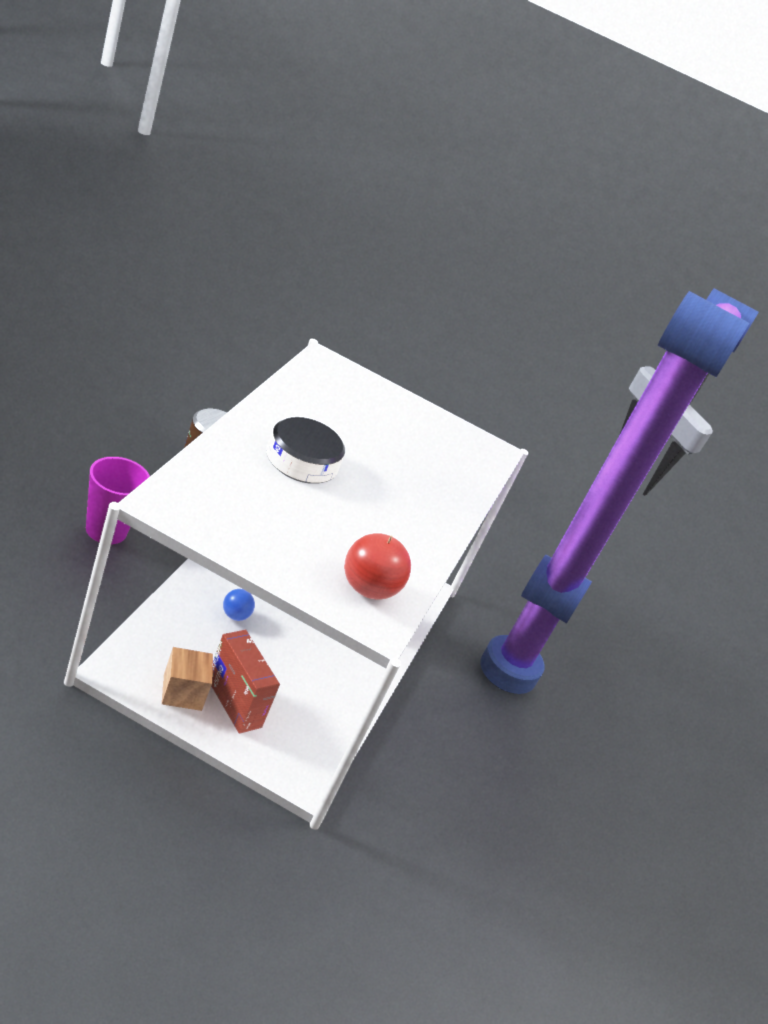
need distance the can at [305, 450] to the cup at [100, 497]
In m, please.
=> 0.32
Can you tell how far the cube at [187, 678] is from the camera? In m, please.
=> 1.25
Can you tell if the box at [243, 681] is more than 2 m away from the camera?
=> No.
